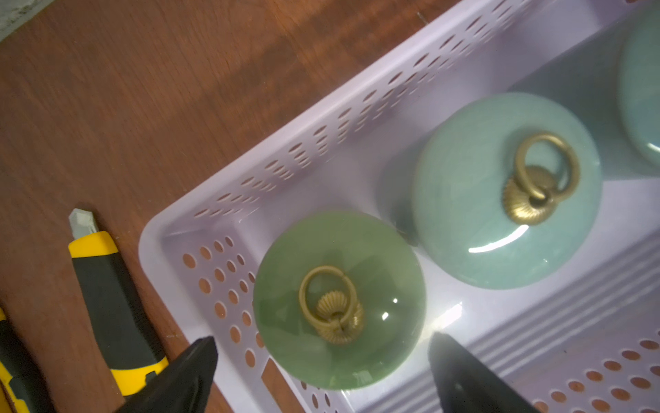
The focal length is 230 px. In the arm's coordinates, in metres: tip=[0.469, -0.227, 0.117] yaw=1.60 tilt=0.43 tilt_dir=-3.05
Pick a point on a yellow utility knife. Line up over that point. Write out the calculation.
Yellow utility knife: pixel (110, 296)
Where the gripper would land: (326, 337)
Error right in the picture ≈ -0.176 m
Error up in the picture ≈ -0.017 m (measured parallel to the ground, though from here the point appears above the landing spot)
Picture right, in the arm's axes = (cos(yaw), sin(yaw)) = (cos(1.60), sin(1.60)) = (-0.029, 1.000)
Picture up, in the arm's axes = (-sin(yaw), cos(yaw)) = (-1.000, -0.029)
Move = error right × picture right + error up × picture up = -0.176 × (-0.029, 1.000) + (-0.017) × (-1.000, -0.029) = (0.022, -0.176) m
Target = tip + move = (0.469, -0.227) + (0.022, -0.176) = (0.491, -0.403) m
Distance to move = √(0.022² + (-0.176)²) = 0.177 m
Lined up before moving (within 0.02 m)? 0.177 ≥ 0.02, so no
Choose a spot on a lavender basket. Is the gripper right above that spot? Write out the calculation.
Lavender basket: pixel (286, 143)
Where the gripper would land: (326, 337)
Error right in the picture ≈ -0.019 m
Error up in the picture ≈ 0.080 m
Picture right, in the arm's axes = (cos(yaw), sin(yaw)) = (cos(1.60), sin(1.60)) = (-0.029, 1.000)
Picture up, in the arm's axes = (-sin(yaw), cos(yaw)) = (-1.000, -0.029)
Move = error right × picture right + error up × picture up = -0.019 × (-0.029, 1.000) + 0.080 × (-1.000, -0.029) = (-0.079, -0.021) m
Target = tip + move = (0.469, -0.227) + (-0.079, -0.021) = (0.390, -0.248) m
Distance to move = √((-0.079)² + (-0.021)²) = 0.082 m
Lined up (within 0.02 m)? 0.082 ≥ 0.02, so no
